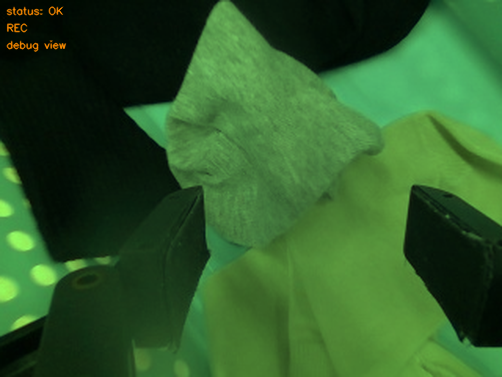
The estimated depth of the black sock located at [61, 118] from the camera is sixteen centimetres.
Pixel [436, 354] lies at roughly fourteen centimetres from the camera.
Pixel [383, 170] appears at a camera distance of fifteen centimetres.
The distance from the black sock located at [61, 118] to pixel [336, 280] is fourteen centimetres.
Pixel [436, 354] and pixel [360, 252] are five centimetres apart.
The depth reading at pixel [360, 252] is fourteen centimetres.
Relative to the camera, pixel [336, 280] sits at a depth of fourteen centimetres.
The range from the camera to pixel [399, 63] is fifteen centimetres.
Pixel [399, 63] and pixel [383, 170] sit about five centimetres from each other.
